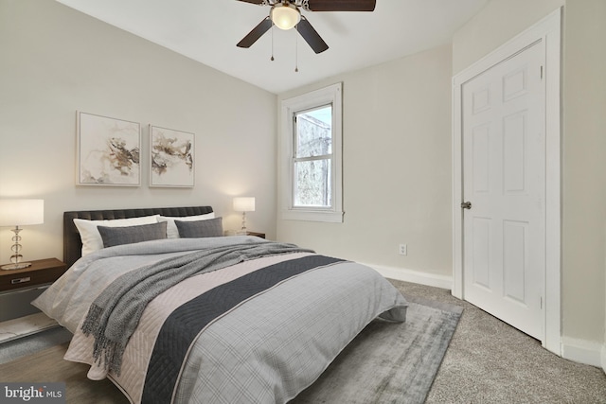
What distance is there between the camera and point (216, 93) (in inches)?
151

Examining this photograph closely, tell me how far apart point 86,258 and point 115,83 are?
72.7 inches

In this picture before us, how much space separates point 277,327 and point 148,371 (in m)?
0.57

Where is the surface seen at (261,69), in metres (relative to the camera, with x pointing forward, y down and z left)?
(3.81, -1.78, 0.55)

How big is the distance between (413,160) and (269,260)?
2255 millimetres

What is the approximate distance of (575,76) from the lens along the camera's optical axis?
1806 mm

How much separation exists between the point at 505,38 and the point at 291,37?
6.43 feet

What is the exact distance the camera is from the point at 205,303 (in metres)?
1.31

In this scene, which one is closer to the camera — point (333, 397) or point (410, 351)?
point (333, 397)

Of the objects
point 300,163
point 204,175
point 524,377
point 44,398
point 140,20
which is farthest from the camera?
point 300,163

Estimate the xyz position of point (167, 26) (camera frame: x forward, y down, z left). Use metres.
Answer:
(2.86, -1.78, 1.37)

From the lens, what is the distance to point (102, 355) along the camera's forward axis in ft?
4.72

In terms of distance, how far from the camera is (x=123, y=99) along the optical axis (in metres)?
2.95

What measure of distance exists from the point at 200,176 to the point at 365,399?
3.09m

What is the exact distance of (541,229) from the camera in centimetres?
201

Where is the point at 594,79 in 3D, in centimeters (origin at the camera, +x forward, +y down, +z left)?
(174, -75, -179)

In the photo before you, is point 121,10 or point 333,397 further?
point 121,10

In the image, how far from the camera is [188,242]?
242 centimetres

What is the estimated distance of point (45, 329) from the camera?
7.20 ft

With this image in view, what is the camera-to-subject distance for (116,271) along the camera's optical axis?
184 centimetres

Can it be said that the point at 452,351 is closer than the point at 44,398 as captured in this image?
No

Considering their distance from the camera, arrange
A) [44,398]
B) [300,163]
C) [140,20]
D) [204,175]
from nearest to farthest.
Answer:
[44,398] < [140,20] < [204,175] < [300,163]

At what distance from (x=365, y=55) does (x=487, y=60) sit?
1359 mm
